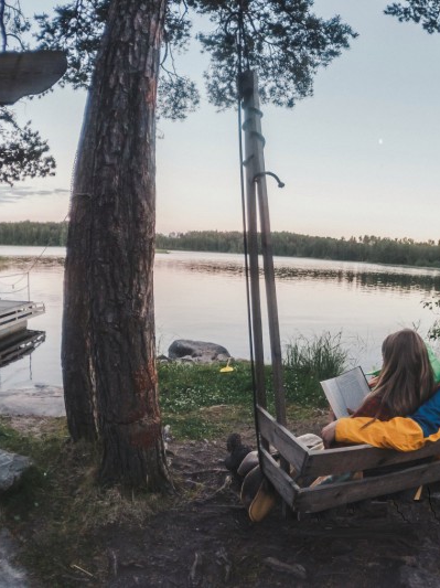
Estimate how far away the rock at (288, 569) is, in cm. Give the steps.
Opposite edges: (263, 560), (307, 574)
True size ≈ 27.4 cm
Apparent size = √((307 − 263)² + (574 − 560)²) = 46 px
Focal length ≈ 530 px
Depth = focal length × true size ÷ apparent size = 530 × 27.4 ÷ 46 = 315.7 cm
